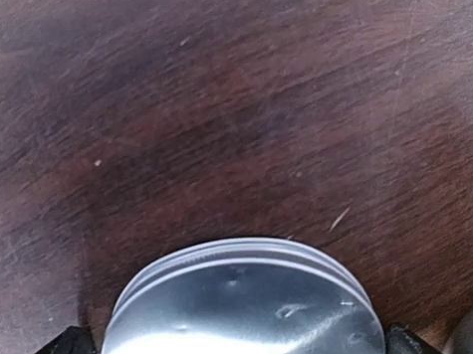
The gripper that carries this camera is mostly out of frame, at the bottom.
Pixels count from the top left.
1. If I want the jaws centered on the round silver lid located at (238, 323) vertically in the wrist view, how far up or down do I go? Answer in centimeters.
2.2 cm up.
